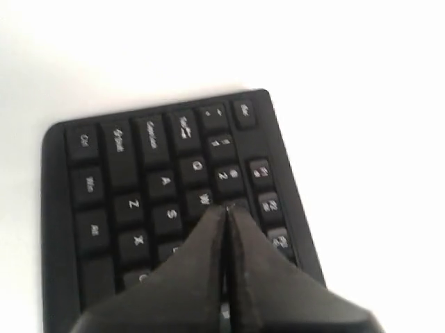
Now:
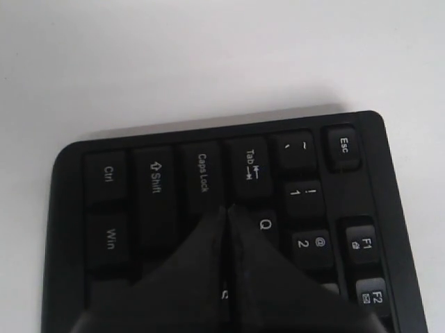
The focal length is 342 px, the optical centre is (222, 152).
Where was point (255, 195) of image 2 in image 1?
[189, 147]
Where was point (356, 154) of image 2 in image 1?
[253, 116]
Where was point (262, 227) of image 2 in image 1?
[196, 168]
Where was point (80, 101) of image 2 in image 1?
[56, 97]
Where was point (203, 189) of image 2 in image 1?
[153, 146]
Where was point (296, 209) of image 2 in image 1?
[217, 154]
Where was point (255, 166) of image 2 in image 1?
[187, 128]
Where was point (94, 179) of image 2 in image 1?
[73, 146]
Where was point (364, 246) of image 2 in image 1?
[263, 174]
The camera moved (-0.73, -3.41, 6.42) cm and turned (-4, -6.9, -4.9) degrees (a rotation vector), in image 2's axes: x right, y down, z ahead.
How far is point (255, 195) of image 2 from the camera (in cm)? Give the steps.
In image 1: (189, 147)
Lens distortion: small
Corrected for the turn = (189, 147) rotated by (4, 6.9, 4.9) degrees = (232, 122)
Disparity in y = 122 − 195 = -73 px
Pixels from centre = 122 − 152 = -30 px
Depth = (focal length × move down − pixels from centre × move ahead) / disparity = (342 × (-3.41) − (-30) × 6.42) / (-73) = (-1166.22 − (-192.6)) / (-73) = -973.62 / (-73) = 13.3 cm
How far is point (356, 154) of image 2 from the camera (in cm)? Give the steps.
In image 1: (253, 116)
Lens distortion: small
Corrected for the turn = (253, 116) rotated by (4, 6.9, 4.9) degrees = (300, 95)
Disparity in y = 95 − 154 = -59 px
Pixels from centre = 95 − 152 = -57 px
Depth = (focal length × move down − pixels from centre × move ahead) / disparity = (342 × (-3.41) − (-57) × 6.42) / (-59) = (-1166.22 − (-365.94)) / (-59) = -800.28 / (-59) = 13.6 cm
